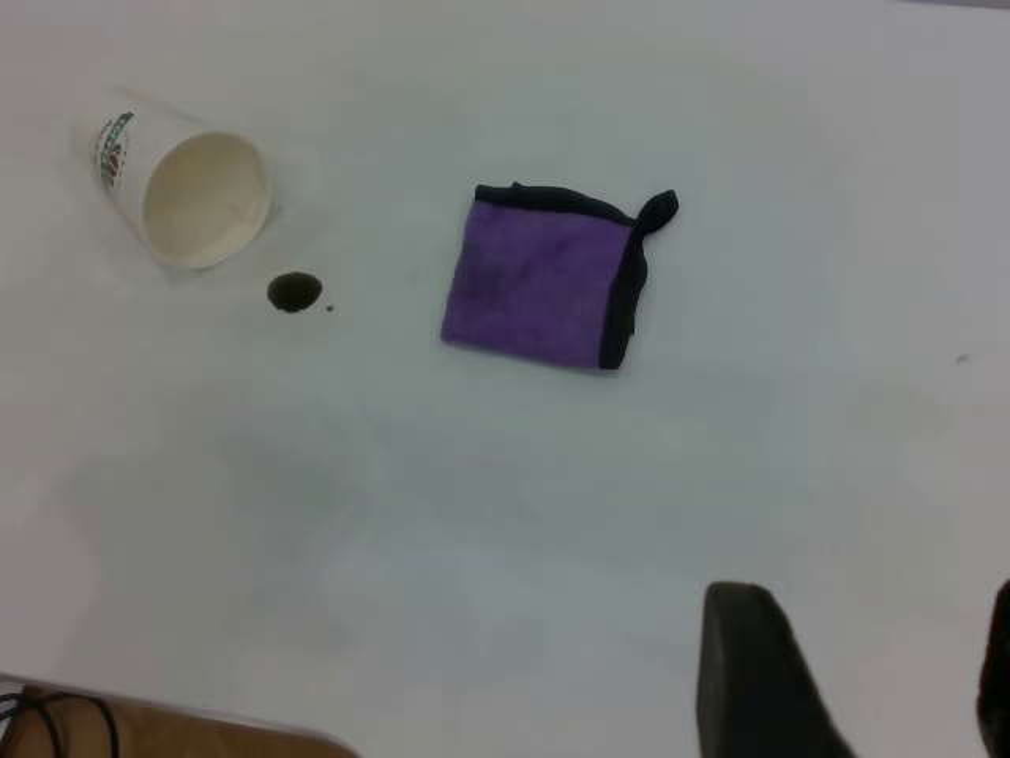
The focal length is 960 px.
the cup grasp width = 7.8 cm
true length of the cup = 12.1 cm
camera range to the stain located at (292, 291) = 59.9 cm
the stain located at (292, 291) breadth = 3.4 cm
the stain located at (292, 291) distance from the cup located at (187, 182) = 9.6 cm
